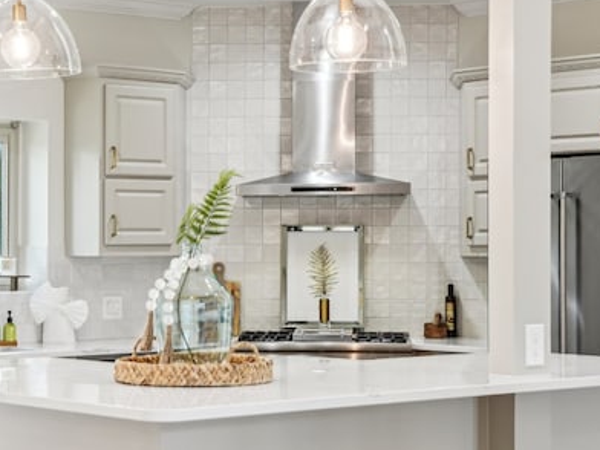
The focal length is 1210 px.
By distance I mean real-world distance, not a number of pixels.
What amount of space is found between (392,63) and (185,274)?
0.79 meters

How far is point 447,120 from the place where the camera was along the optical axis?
6.40 m

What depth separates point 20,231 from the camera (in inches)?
241

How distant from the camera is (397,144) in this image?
21.0 feet

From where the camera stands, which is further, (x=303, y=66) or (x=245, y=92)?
(x=245, y=92)

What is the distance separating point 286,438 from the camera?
305 cm

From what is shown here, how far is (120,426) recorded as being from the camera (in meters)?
2.85

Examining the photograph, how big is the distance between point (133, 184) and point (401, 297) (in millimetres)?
1547

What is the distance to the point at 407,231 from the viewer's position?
6.39m

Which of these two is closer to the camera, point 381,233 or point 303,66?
point 303,66

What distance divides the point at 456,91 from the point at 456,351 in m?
1.44

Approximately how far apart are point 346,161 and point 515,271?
2.90m

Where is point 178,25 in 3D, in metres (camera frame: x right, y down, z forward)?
(-0.64, -1.05, 6.36)

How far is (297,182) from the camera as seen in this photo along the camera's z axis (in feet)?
20.0

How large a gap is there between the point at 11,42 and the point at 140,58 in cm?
312

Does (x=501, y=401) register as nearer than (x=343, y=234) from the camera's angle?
Yes

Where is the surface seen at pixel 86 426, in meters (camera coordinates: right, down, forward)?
(-0.52, 0.49, 2.92)

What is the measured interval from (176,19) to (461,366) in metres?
3.30

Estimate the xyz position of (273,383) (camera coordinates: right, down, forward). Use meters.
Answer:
(-0.07, 0.41, 3.12)

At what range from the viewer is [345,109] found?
6252 mm

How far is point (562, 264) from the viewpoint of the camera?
17.9 feet
